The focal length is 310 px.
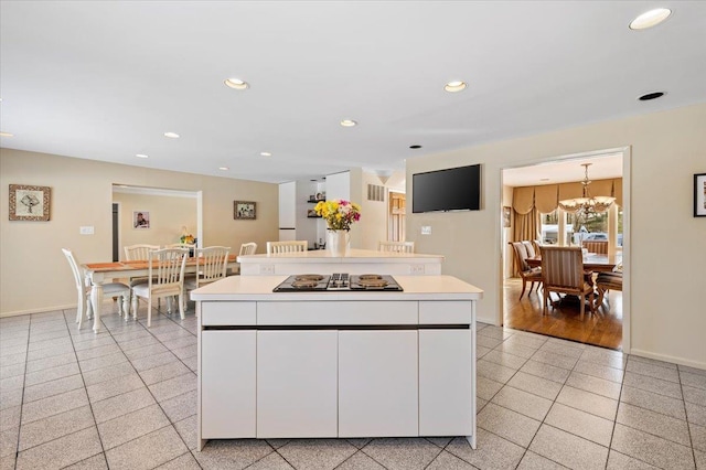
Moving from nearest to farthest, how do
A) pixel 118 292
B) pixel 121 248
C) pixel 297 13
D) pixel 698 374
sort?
pixel 297 13, pixel 698 374, pixel 118 292, pixel 121 248

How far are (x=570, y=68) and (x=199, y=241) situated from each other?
6.15 metres

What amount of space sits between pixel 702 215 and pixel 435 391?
285cm

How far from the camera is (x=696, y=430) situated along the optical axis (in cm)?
185

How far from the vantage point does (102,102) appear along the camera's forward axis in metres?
2.60

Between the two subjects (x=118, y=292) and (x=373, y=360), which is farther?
(x=118, y=292)

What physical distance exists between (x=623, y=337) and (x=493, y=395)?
179cm

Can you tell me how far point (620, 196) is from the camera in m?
6.27

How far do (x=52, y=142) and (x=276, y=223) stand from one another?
3.99 m

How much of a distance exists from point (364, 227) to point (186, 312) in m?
3.06

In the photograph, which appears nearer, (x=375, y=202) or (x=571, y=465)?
(x=571, y=465)

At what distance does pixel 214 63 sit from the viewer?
2012 mm

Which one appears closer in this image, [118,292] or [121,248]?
[118,292]

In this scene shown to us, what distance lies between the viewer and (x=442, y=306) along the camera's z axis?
1.67m

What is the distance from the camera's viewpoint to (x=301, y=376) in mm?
1677

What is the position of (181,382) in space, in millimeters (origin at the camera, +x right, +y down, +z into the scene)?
(-1339, 1149, 2424)

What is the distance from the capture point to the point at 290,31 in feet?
5.56

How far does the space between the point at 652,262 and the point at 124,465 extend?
13.8ft

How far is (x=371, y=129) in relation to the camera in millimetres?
3322

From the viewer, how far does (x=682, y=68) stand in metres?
2.05

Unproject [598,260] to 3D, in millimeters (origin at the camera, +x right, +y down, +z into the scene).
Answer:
(3994, 422, 5055)

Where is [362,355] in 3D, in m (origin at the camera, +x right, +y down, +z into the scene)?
(0.05, 0.65, 1.68)

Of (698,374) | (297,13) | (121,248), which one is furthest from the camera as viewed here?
(121,248)
